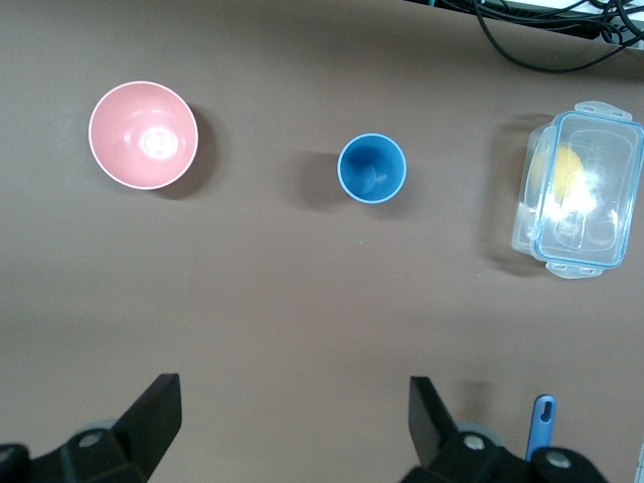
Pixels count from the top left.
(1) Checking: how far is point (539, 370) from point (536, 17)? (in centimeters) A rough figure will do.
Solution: 54
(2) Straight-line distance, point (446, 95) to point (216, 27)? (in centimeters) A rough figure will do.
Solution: 34
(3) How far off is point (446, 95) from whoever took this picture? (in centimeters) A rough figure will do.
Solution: 57
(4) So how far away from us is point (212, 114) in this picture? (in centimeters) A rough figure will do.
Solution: 55
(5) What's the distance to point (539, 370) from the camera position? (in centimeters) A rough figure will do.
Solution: 61
